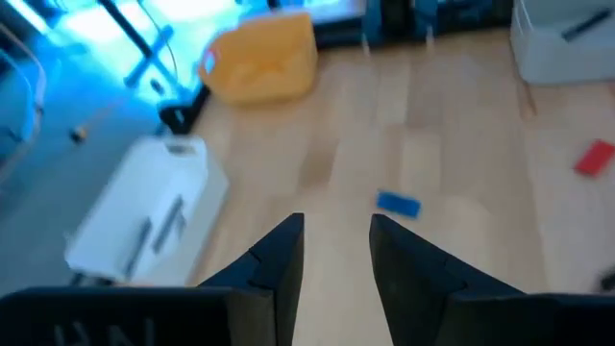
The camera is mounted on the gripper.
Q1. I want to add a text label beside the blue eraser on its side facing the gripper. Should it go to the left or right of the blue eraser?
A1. Left

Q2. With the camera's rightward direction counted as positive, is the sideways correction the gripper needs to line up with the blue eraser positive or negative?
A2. Positive

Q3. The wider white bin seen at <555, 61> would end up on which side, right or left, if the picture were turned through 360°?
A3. Right

